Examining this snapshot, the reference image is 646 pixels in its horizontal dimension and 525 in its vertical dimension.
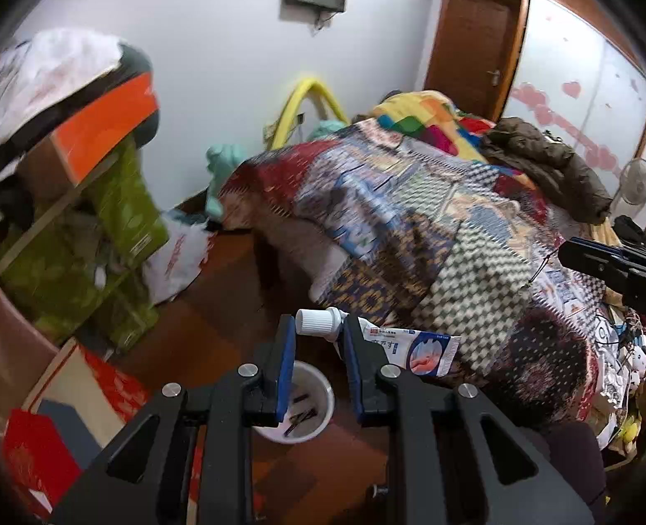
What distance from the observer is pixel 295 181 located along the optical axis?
47.4 centimetres

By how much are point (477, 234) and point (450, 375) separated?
0.282m

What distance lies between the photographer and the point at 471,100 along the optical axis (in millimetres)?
2063

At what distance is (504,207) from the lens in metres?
0.517

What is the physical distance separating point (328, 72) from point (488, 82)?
199.6 centimetres

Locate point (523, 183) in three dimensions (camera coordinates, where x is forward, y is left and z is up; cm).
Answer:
(58.4, -62.6, 24.4)

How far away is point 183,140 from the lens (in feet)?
2.760

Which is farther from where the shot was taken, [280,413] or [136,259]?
[136,259]

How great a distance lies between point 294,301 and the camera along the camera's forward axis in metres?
0.850

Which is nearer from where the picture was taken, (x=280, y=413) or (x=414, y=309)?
(x=280, y=413)

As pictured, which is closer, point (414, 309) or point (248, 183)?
point (414, 309)

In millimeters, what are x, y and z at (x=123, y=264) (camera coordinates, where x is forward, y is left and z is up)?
(450, 453, -7)

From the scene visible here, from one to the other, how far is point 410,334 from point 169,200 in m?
1.132

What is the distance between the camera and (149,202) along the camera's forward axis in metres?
0.459

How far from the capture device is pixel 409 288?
43.5cm

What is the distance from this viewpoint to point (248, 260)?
941mm

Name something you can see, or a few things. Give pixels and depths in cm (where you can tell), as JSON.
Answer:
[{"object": "white plastic bag", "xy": [175, 261], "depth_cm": 75.1}, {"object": "patchwork blanket", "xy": [424, 224], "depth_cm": 44.8}, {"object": "wooden floor", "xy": [221, 307], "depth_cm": 80.2}, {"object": "orange box", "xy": [105, 124]}, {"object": "brown jacket", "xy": [544, 166]}]

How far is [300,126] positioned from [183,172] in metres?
0.774
